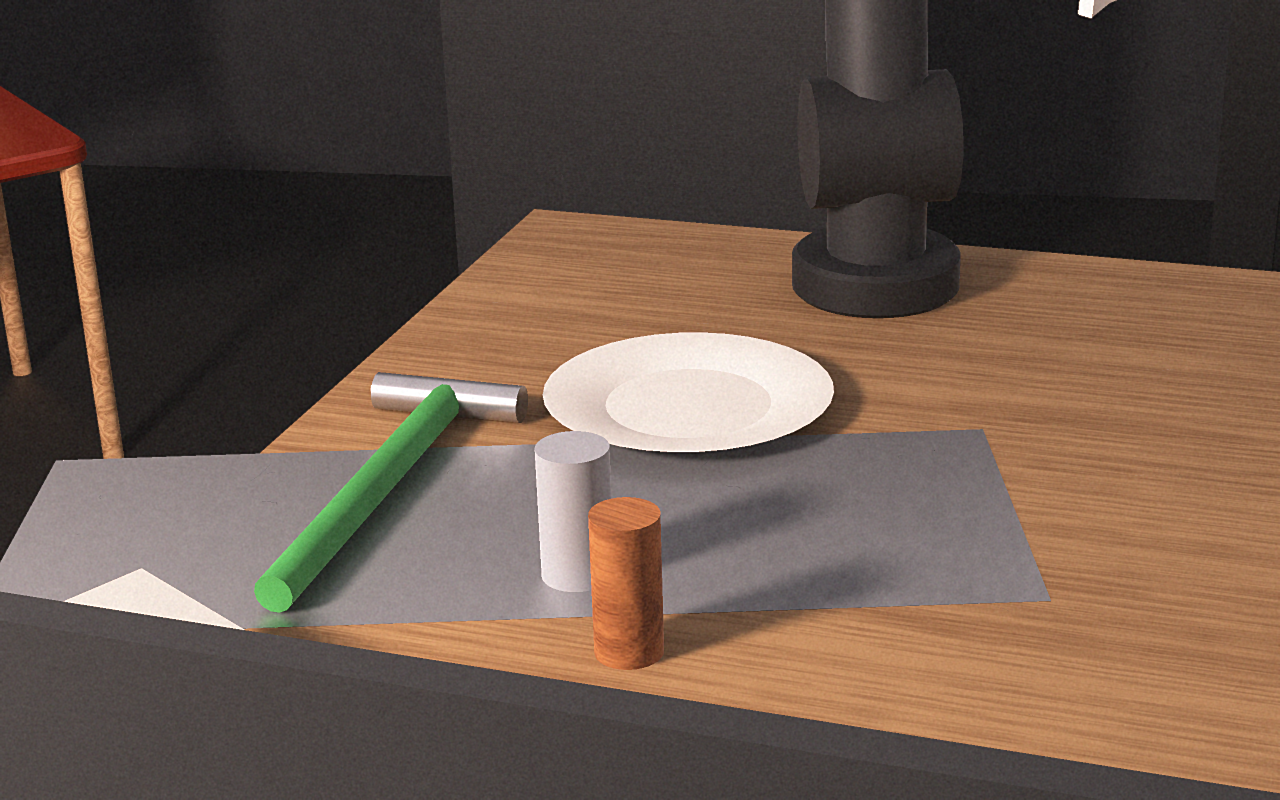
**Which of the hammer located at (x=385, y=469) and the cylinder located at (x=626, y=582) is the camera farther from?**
the hammer

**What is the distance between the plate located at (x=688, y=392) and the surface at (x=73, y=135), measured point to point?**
about 1.51 meters

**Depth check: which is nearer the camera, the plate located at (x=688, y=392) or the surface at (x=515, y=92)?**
the plate located at (x=688, y=392)

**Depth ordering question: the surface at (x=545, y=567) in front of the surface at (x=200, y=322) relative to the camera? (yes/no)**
yes

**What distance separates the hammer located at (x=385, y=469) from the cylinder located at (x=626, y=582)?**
about 0.27 meters

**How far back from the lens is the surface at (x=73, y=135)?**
about 2.73 meters

